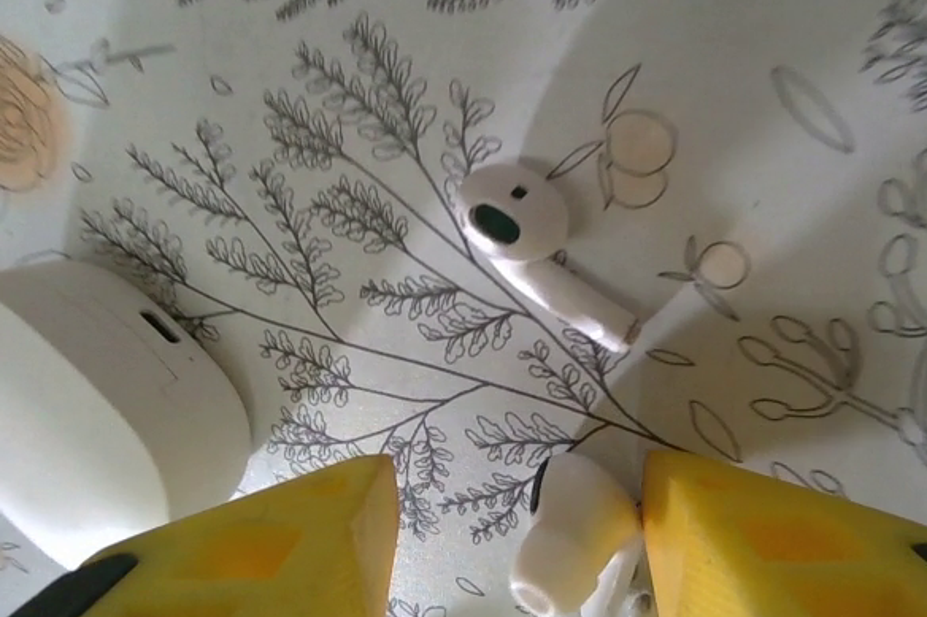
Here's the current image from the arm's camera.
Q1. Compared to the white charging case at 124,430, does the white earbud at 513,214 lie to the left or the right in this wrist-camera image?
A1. right

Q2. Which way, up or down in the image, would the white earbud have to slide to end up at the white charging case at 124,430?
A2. down

